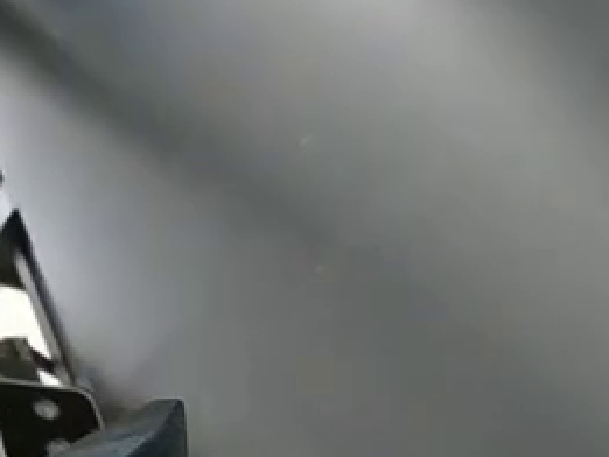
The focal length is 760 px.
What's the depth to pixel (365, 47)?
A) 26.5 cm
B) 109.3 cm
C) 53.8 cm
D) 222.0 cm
A

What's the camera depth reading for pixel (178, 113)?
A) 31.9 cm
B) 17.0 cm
A

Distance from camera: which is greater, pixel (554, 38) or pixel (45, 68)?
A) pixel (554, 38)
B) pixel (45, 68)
B

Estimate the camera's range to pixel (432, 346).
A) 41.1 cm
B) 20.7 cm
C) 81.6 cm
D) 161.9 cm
B

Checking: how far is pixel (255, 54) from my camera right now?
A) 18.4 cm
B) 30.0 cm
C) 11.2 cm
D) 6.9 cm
B

